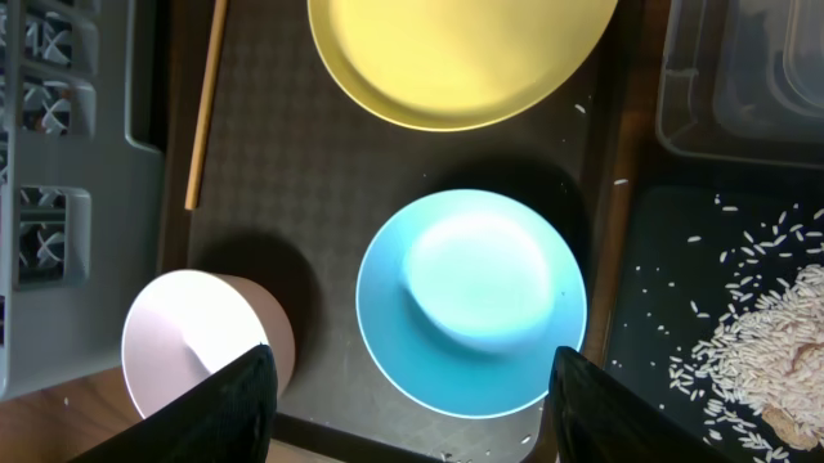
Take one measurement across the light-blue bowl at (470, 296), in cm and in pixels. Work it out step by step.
True size: about 12.3 cm
Edges: (404, 393), (534, 213)
Size in the image = sqrt((534 - 404)^2 + (393 - 213)^2) = 222 px
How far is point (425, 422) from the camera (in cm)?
27.3
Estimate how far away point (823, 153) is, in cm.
21.1
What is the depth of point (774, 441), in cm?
22.0
